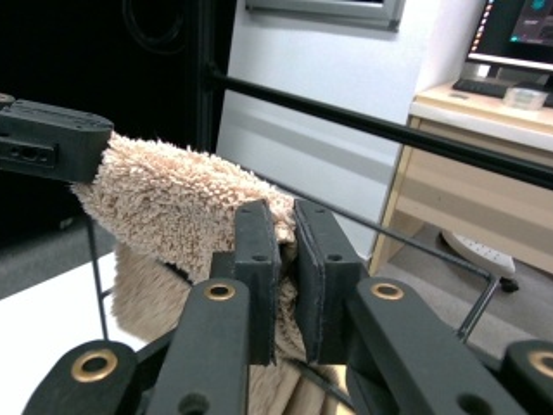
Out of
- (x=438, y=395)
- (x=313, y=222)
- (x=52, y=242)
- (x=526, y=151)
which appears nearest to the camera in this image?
(x=438, y=395)

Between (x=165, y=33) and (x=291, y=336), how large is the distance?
1469 millimetres

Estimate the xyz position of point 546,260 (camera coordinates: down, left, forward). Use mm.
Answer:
(155, -790, 1163)

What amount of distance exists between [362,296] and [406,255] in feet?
5.716

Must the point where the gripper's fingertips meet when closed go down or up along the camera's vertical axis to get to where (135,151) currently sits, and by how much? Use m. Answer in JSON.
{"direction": "up", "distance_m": 0.030}

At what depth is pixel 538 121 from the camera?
105.1 cm

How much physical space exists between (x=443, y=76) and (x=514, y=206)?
50.0 centimetres

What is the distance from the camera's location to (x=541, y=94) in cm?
111.9

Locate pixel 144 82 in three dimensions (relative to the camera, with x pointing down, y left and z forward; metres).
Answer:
(-0.470, 0.497, 1.369)

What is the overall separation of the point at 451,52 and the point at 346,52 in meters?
0.361

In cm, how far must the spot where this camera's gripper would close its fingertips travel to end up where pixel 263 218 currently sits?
1.6

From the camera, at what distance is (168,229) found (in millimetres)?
149

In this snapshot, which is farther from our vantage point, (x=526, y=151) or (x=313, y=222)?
(x=526, y=151)

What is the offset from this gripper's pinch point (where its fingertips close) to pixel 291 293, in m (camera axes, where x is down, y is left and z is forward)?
(0.014, -0.004, -0.021)

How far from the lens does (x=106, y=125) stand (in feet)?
0.493

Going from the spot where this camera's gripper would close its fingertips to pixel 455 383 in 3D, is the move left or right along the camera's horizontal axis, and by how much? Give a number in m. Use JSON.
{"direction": "right", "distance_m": 0.024}

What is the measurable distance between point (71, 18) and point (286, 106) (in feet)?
2.339

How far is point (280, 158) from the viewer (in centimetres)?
163.2

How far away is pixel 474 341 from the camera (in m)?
1.309

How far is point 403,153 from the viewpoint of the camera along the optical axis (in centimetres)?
131.5

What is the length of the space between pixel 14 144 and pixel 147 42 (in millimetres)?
1334

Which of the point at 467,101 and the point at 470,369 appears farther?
the point at 467,101

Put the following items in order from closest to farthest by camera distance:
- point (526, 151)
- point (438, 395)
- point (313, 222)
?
point (438, 395) < point (313, 222) < point (526, 151)

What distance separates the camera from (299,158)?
1.570 m

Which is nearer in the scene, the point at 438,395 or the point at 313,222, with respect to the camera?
the point at 438,395

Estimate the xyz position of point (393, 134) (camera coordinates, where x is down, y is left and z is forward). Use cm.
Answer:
(-18.6, -29.3, 97.7)

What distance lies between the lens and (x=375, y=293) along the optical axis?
0.071m
